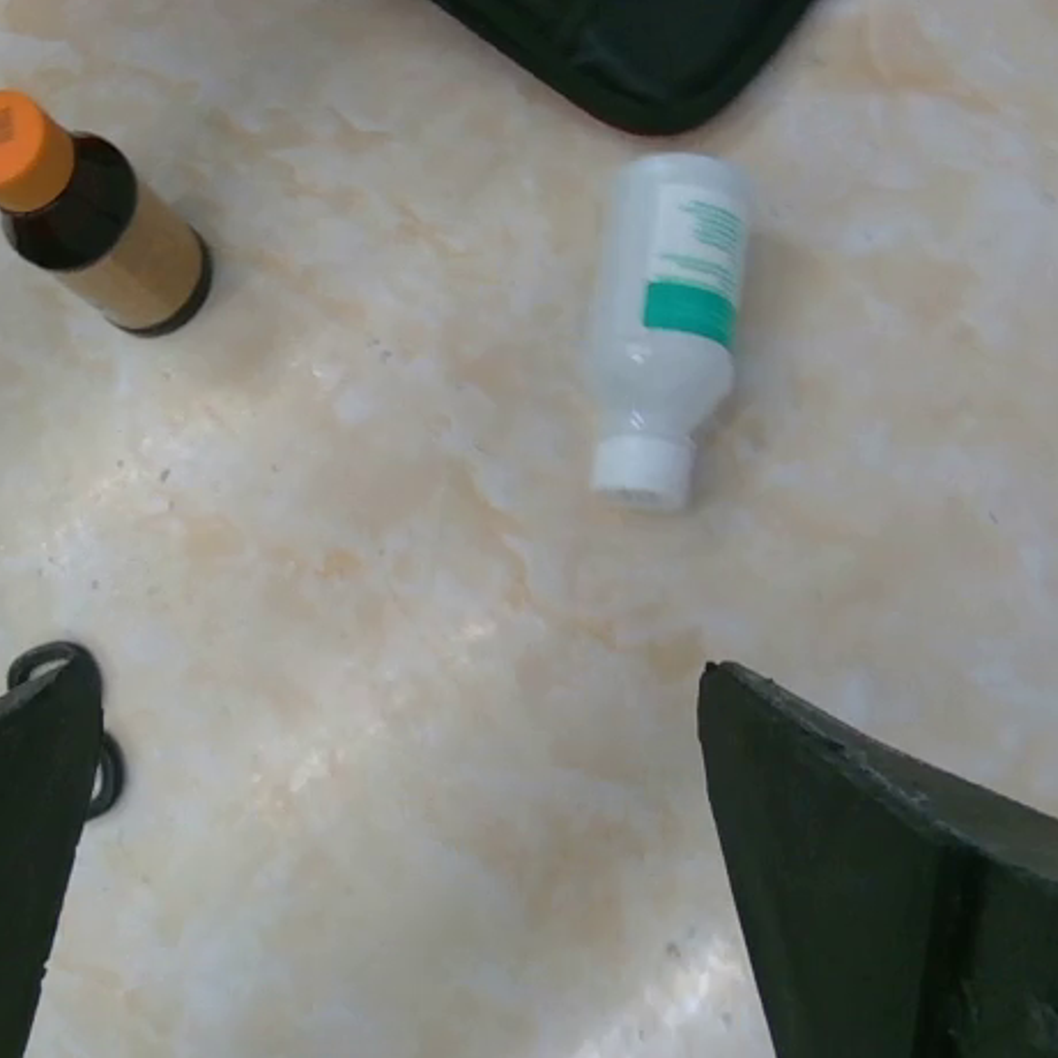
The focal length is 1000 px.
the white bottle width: 3.9cm.
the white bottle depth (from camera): 28.1cm.
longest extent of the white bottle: 10.2cm.
